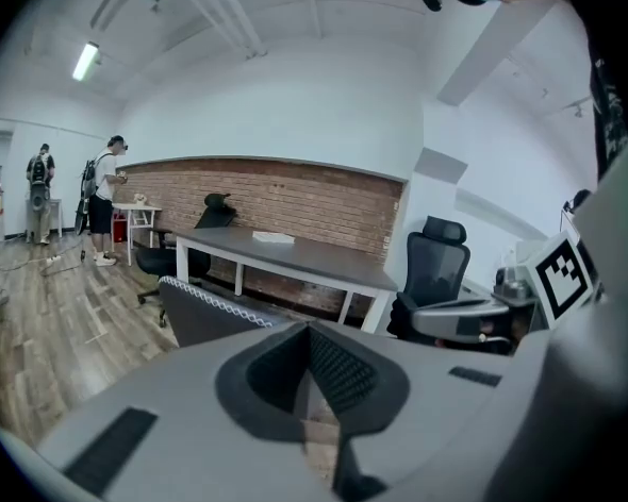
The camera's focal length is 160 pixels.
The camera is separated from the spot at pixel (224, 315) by 7.6 inches.
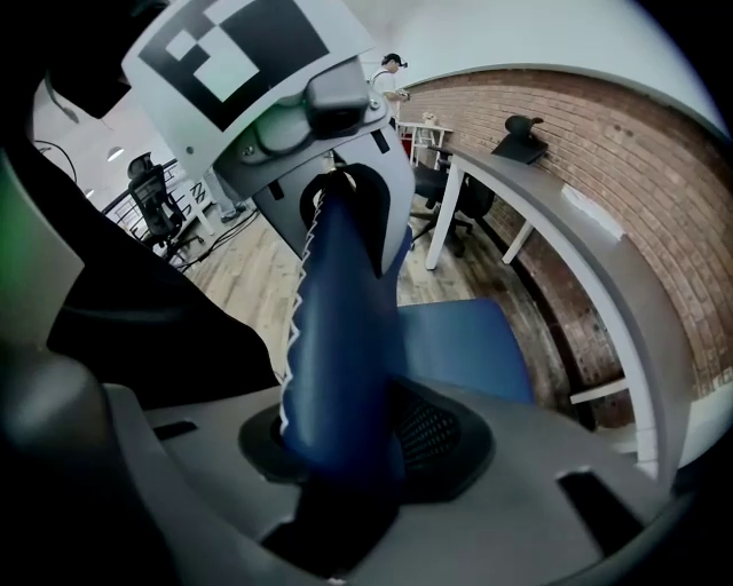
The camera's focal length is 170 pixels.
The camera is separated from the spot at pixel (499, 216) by 46.1 inches.
